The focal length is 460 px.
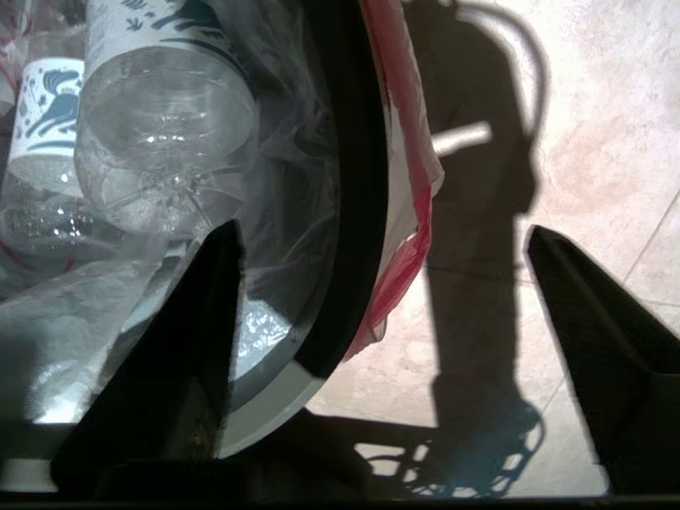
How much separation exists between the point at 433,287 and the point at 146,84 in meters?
0.382

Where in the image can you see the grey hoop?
(353,178)

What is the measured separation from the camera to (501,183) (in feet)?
1.364

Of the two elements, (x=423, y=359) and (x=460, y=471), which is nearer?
(x=423, y=359)

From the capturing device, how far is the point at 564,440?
618 millimetres

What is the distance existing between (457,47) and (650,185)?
0.747ft

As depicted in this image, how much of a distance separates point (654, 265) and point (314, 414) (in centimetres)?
43.1

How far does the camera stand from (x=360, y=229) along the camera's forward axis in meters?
0.125

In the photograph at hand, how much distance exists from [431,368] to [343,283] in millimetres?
447

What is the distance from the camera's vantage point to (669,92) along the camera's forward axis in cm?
36.8

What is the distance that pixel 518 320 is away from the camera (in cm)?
50.4

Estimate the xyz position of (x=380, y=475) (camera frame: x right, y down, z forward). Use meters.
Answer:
(0.058, 0.322, 0.661)

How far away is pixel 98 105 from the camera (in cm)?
15.3

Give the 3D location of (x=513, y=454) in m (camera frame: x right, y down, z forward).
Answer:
(0.243, 0.281, 0.633)

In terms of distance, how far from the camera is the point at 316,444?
0.629 metres

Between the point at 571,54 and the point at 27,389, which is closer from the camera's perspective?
the point at 27,389

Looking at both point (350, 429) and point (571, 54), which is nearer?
point (571, 54)

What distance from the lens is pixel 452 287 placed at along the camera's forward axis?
482 millimetres
